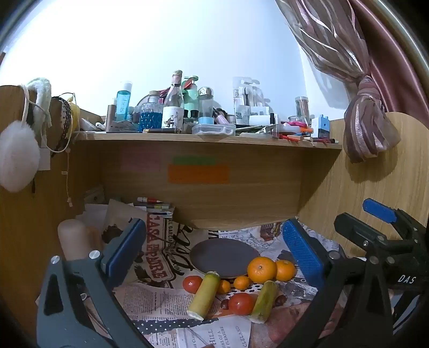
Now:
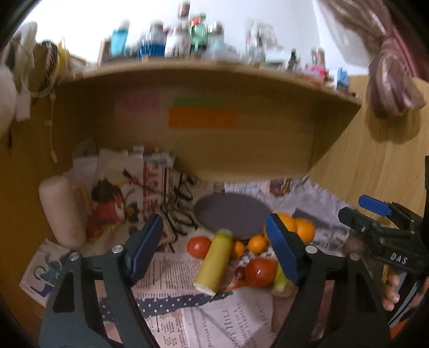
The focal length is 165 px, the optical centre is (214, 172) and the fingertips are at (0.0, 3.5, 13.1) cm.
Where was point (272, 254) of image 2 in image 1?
[254, 290]
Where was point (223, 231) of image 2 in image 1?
[212, 271]
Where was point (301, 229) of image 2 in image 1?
[281, 270]
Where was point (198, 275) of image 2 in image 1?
[191, 304]
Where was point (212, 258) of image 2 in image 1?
[202, 291]
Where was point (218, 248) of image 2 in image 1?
[208, 283]
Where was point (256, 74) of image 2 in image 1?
[239, 141]
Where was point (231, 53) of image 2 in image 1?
[216, 125]
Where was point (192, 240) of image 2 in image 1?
[187, 278]
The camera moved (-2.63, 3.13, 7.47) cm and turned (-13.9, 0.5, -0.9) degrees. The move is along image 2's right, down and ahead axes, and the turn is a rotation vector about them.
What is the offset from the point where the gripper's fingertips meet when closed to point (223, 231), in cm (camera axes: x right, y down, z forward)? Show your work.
Same point in image 1: (212, 271)
Lens distortion: too large to triangulate
Depth: about 27.3 cm
Right of the camera: about 1.6 cm
Down from the camera: about 10.2 cm
From the fingertips = (right, down, depth) - fingertips = (1.6, 10.2, 27.3) - (0.0, 3.5, 13.1) = (1.6, 6.7, 14.2) cm
Between the fingers? no
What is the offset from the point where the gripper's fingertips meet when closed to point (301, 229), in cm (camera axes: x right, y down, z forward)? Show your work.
Same point in image 1: (281, 270)
Lens distortion: large, but it mostly cancels out here
Corrected for the turn = (281, 270) rotated by (13.9, -0.5, 0.9) degrees = (271, 223)
Parallax in x = 271 - 301 = -30 px
Pixels from centre = 271 - 214 = 57 px
Depth = (focal length * move right - pixels from centre * move ahead) / parallax = (165 * (-2.63) - 57 * 7.47) / (-30) = (-433.95 - 425.79) / (-30) = -859.74 / (-30) = 28.7 cm
Right of the camera: about 17.6 cm
Down from the camera: about 11.6 cm
From the fingertips = (right, down, depth) - fingertips = (17.6, 11.6, 28.7) - (0.0, 3.5, 13.1) = (17.6, 8.1, 15.6) cm
Between the fingers? no
